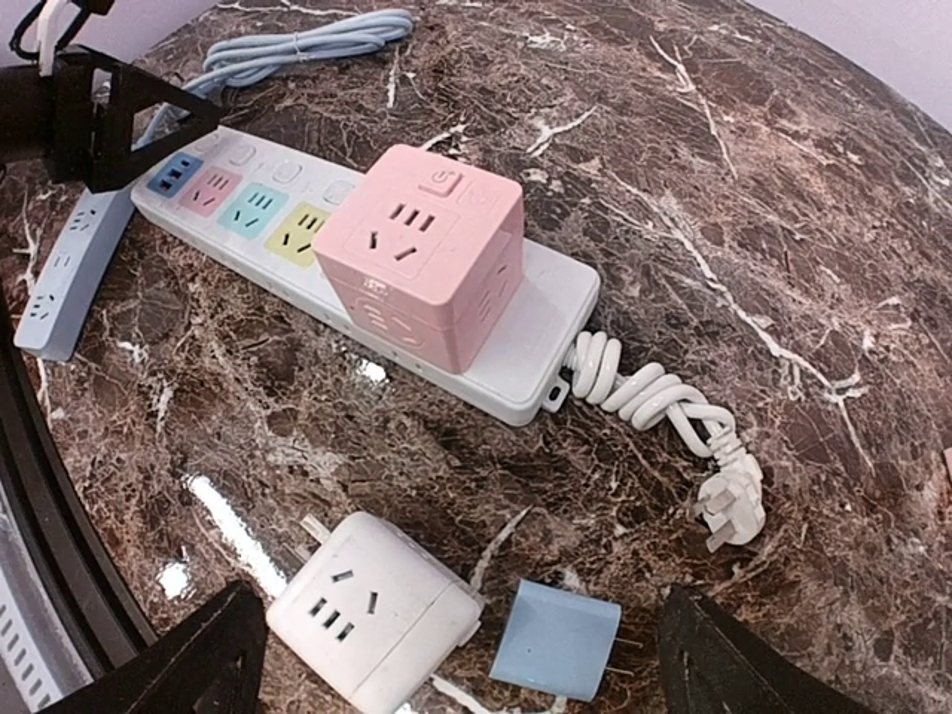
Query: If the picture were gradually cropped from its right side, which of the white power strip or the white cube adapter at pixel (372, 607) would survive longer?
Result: the white cube adapter
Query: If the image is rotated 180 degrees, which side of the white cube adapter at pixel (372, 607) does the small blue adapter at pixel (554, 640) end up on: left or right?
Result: left
